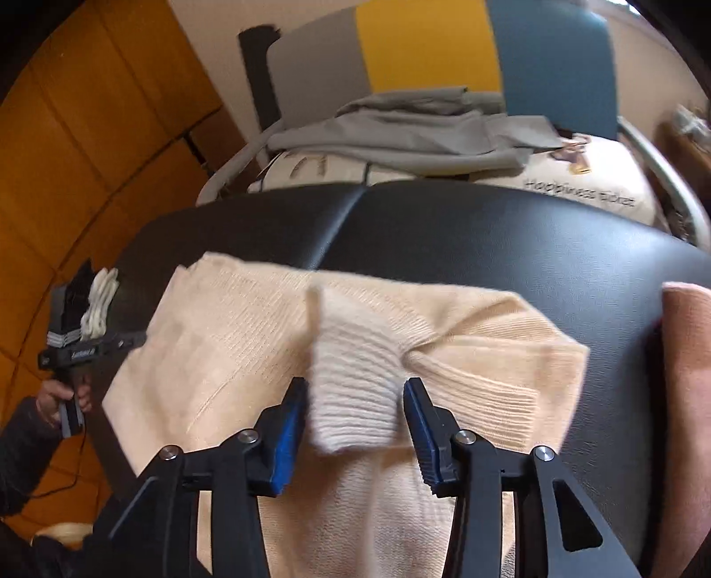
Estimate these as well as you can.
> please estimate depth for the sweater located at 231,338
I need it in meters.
Somewhere near 0.209 meters.
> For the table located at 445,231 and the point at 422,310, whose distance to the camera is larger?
It would be the table located at 445,231.
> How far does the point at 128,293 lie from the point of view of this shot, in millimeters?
Approximately 443 millimeters.
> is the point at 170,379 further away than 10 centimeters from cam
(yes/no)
yes
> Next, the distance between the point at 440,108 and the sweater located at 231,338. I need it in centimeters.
My estimate is 68.5 centimeters.
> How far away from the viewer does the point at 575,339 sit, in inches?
Depth: 6.5 inches.
